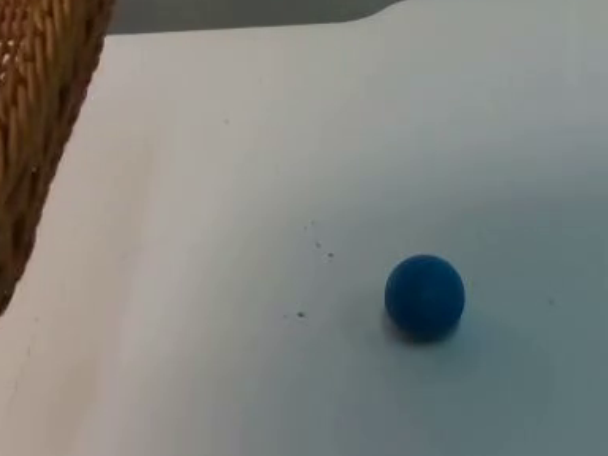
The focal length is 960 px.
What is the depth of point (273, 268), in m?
0.533
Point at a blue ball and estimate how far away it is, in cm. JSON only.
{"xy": [426, 295], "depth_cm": 46.3}
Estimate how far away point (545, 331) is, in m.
0.488
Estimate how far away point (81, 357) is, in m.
0.497
